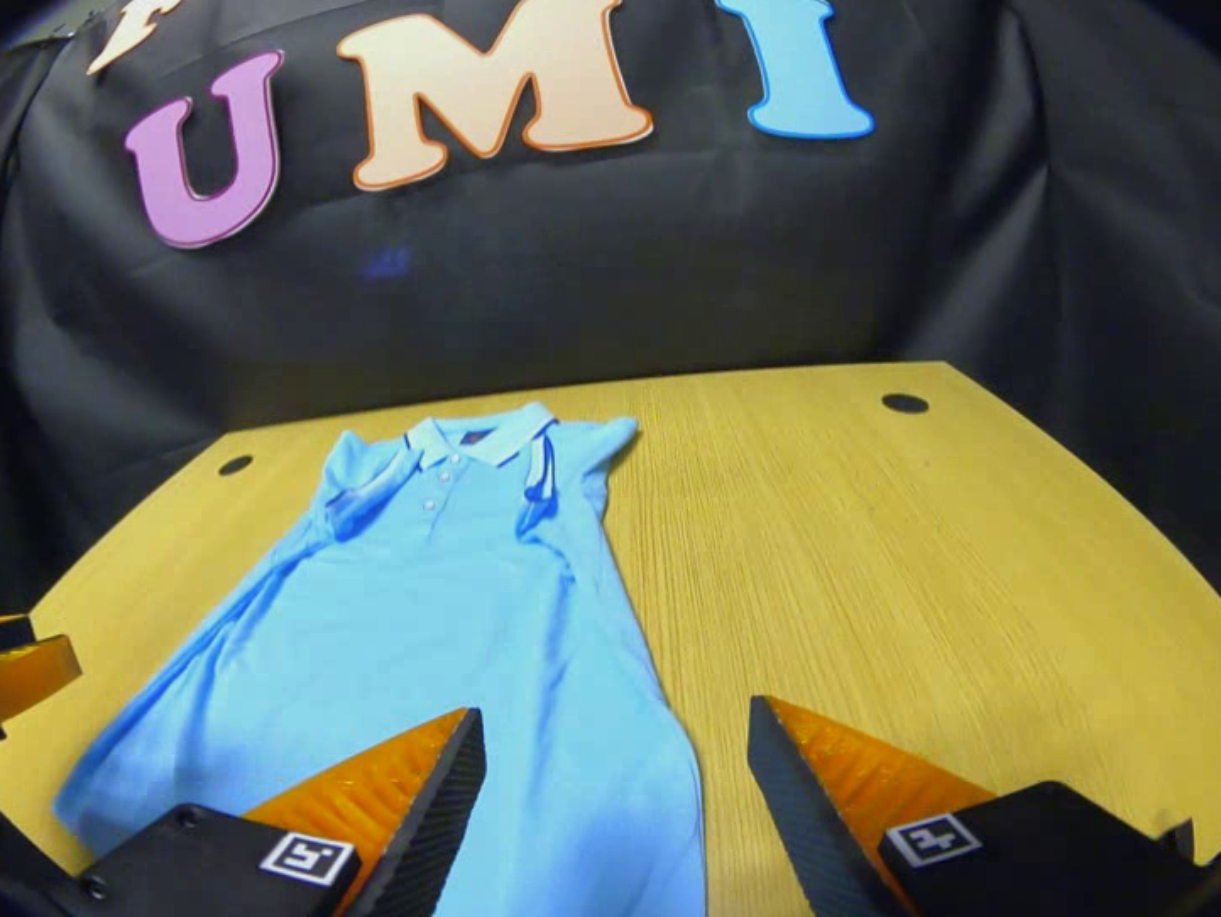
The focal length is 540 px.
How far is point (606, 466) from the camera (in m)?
0.487
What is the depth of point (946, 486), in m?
0.397
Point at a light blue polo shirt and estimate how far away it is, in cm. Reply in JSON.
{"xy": [430, 603], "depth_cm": 35.4}
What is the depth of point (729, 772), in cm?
21.9
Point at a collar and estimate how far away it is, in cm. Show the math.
Pixel: (513, 425)
Opposite edges: (415, 448), (543, 429)
Size in pixels = √((543 − 415)² + (448 − 429)²) = 129 px
True size ≈ 14.2 cm
Distance = focal length × true size ÷ size in pixels = 540 × 14.2 ÷ 129 = 59.4 cm
